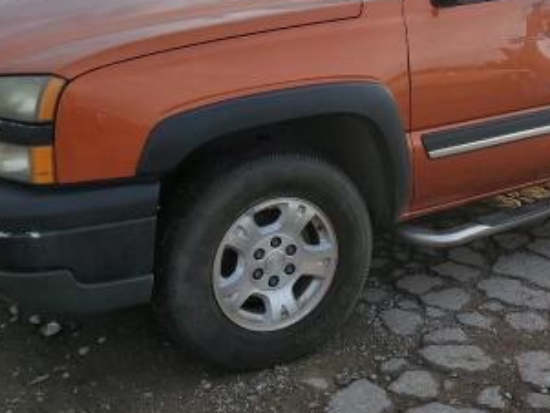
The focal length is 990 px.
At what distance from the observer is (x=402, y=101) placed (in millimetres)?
3518

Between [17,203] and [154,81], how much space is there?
536 millimetres

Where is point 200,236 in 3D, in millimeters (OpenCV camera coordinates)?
(-236, 93, 3219)

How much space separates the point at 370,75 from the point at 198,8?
2.08ft

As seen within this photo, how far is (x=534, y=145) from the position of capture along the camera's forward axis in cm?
395

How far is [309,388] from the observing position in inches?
135

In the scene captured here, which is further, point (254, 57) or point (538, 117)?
point (538, 117)

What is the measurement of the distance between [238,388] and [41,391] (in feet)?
2.14

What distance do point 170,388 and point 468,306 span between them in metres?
1.27

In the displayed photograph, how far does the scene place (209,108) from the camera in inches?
123

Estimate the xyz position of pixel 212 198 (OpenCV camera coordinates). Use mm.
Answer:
(-196, -28, 3215)

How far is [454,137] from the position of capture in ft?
12.1

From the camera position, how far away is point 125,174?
308 cm

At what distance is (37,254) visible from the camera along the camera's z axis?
9.91ft

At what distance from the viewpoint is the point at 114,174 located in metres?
3.07

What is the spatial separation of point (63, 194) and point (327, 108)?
0.90 metres

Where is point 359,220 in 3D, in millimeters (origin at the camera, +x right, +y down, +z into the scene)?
(298, 48, 3525)

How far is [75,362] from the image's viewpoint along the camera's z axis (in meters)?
3.64

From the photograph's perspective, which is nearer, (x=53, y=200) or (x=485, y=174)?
(x=53, y=200)

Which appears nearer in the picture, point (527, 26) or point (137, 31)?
point (137, 31)

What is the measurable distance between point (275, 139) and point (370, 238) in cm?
52
